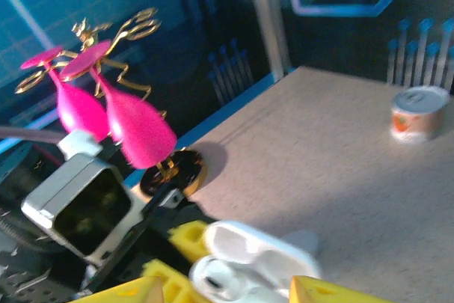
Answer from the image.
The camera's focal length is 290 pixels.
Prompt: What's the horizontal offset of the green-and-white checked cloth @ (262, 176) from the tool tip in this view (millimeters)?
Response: Not found.

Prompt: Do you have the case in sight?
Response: Yep.

